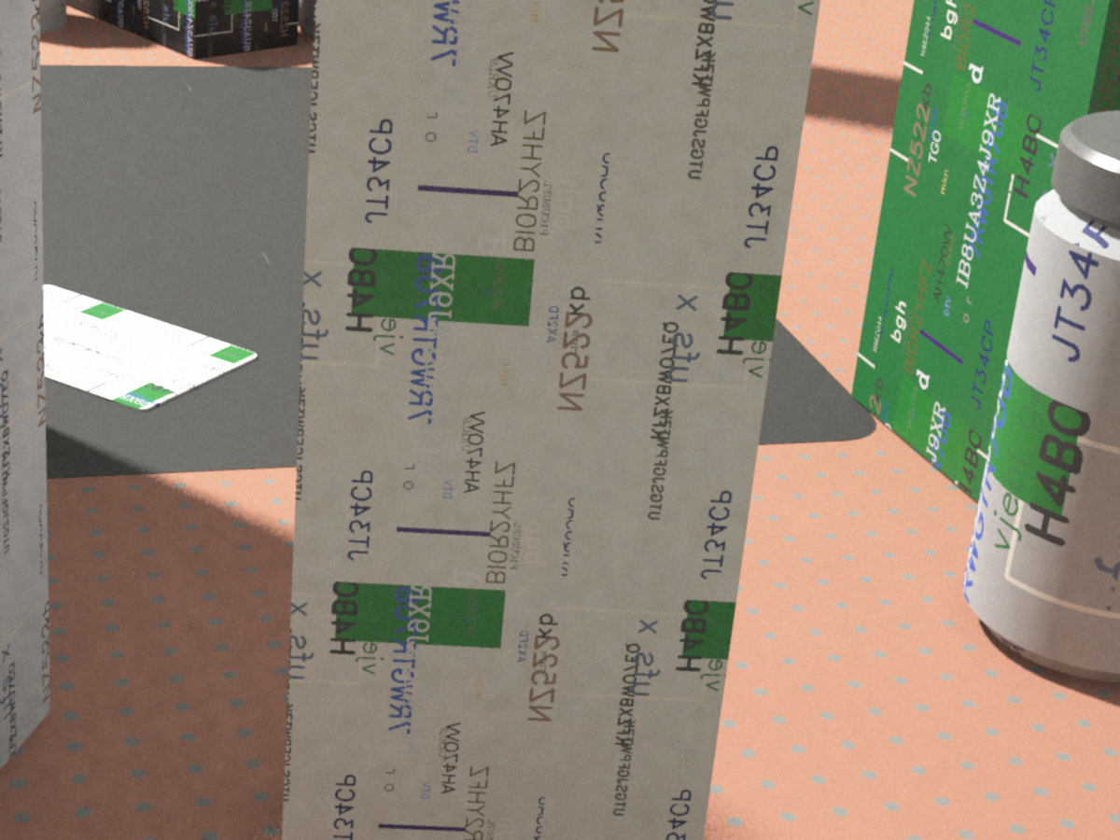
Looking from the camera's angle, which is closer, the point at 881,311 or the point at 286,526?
the point at 286,526

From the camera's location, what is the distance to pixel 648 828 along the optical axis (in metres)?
0.352

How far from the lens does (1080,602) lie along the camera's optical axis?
48.9cm

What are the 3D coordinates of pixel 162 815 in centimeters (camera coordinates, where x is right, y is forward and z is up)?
(-8.0, 42.0, -7.9)

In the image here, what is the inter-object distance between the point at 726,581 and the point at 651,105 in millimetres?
79

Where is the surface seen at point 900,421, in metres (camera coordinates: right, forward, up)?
(0.100, 0.619, 0.000)

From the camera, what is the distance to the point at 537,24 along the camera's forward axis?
29.4cm

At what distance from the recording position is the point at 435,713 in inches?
13.39

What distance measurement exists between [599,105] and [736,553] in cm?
7.6

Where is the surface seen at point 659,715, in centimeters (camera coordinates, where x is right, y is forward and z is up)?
(1.6, 34.3, -4.8)

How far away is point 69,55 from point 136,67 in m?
0.033

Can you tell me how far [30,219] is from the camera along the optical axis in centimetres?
39.8

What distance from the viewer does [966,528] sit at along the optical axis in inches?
22.43

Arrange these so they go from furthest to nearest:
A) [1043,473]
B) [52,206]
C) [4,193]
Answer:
[52,206] > [1043,473] > [4,193]

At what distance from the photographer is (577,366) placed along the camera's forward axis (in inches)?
12.43

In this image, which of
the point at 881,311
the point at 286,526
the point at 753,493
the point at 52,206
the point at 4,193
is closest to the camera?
the point at 4,193

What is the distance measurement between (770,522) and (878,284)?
0.325 feet

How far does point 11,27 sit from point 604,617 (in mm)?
153

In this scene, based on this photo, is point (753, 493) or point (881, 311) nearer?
point (753, 493)

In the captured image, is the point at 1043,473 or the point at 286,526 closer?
the point at 1043,473

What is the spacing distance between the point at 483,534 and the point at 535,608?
0.016m

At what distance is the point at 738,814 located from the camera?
0.438 metres

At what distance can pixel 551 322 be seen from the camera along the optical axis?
313 mm
